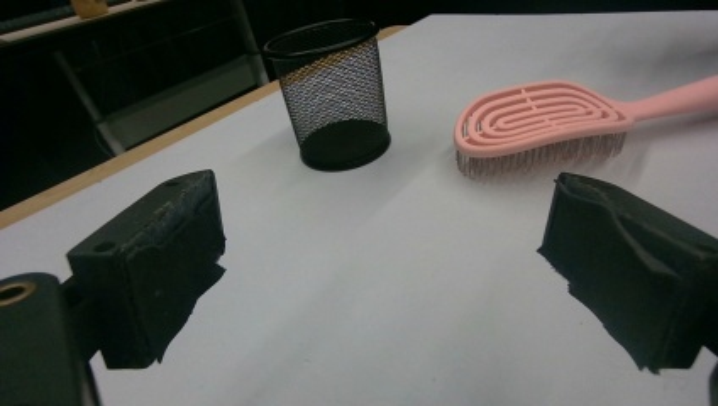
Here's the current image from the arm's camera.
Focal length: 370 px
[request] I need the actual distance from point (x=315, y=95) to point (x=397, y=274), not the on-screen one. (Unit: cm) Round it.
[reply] Approx. 15 centimeters
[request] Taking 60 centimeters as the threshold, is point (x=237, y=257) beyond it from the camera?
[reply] No
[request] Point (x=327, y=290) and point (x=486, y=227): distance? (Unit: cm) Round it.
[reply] Approx. 11 centimeters
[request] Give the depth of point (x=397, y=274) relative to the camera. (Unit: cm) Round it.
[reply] Approx. 21 centimeters
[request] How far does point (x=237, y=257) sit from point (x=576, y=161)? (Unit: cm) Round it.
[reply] Approx. 25 centimeters
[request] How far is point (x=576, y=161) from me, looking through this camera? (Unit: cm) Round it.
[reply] Approx. 27 centimeters
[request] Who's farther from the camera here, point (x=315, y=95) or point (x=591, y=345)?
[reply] Point (x=315, y=95)
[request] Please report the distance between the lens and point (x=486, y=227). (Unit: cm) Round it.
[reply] Approx. 23 centimeters
